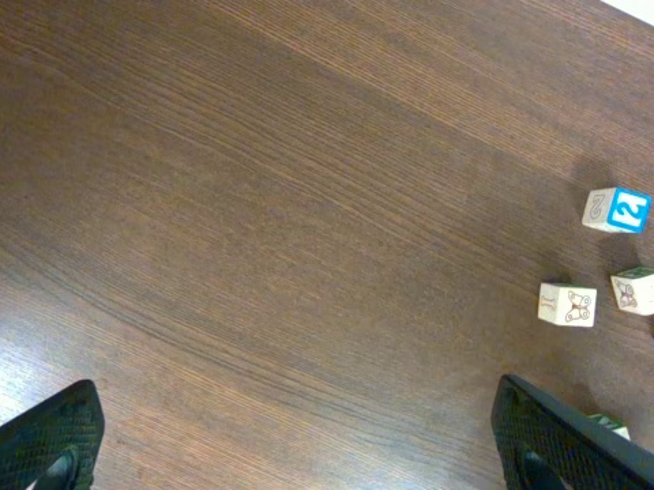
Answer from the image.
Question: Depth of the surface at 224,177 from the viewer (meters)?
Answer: approximately 0.365 meters

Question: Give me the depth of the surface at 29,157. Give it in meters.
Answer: approximately 0.354 meters

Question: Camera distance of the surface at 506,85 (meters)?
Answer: approximately 0.379 meters

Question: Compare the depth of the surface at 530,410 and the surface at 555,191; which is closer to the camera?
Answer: the surface at 530,410

